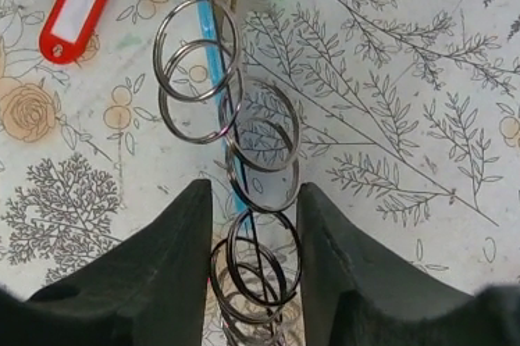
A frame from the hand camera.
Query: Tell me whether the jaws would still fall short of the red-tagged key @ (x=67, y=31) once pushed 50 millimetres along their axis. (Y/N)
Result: Y
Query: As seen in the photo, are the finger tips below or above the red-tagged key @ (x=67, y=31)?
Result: below
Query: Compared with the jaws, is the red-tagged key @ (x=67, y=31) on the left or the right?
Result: left
